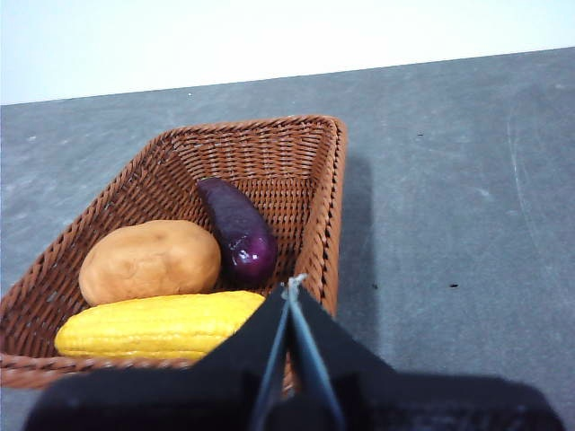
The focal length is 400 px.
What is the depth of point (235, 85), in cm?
72.9
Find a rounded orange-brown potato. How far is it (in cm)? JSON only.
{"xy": [156, 258], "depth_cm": 24.5}
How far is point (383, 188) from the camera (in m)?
0.391
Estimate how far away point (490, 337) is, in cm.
24.5
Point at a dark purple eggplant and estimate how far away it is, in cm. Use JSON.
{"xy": [248, 244], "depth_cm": 26.9}
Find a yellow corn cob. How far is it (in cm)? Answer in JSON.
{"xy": [176, 325], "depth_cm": 21.7}
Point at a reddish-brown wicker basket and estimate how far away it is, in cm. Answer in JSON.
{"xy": [286, 161], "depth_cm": 40.5}
